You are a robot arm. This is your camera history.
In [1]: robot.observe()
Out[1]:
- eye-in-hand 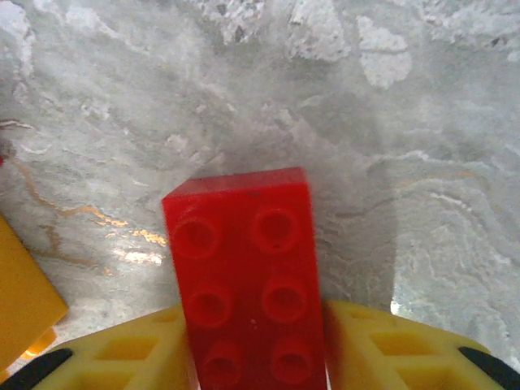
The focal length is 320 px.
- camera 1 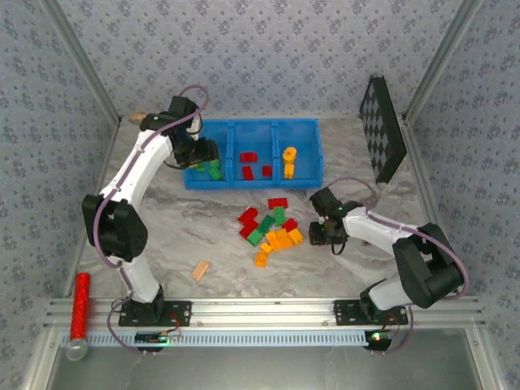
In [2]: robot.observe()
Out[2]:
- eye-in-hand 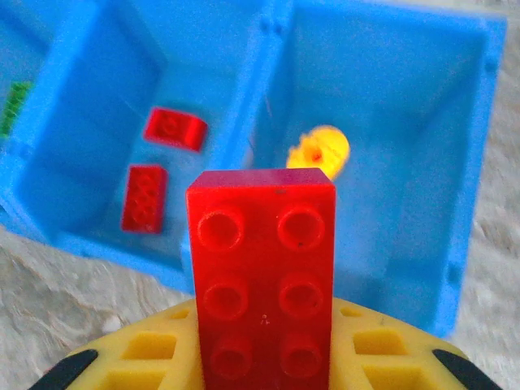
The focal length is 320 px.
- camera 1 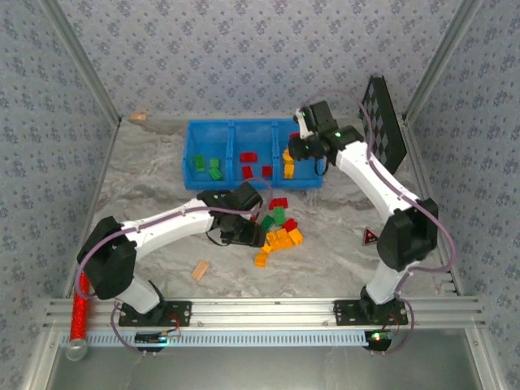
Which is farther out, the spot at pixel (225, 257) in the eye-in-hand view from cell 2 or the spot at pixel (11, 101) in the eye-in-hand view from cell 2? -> spot at pixel (11, 101) in the eye-in-hand view from cell 2
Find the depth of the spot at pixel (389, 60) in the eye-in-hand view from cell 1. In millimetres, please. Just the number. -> 74
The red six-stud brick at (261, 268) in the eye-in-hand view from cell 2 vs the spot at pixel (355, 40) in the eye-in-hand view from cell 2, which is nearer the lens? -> red six-stud brick at (261, 268) in the eye-in-hand view from cell 2
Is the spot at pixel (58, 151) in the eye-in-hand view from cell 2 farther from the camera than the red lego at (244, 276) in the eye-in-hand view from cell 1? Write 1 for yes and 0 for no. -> 1
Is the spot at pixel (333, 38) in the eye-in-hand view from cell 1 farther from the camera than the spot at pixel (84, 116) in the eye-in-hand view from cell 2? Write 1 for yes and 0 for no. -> 0
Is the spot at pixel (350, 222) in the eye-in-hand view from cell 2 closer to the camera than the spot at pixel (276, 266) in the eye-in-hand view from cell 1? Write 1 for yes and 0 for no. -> 0
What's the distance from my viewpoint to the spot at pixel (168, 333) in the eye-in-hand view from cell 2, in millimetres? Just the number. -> 71
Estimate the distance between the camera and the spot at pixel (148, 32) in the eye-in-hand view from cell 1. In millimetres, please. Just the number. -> 76
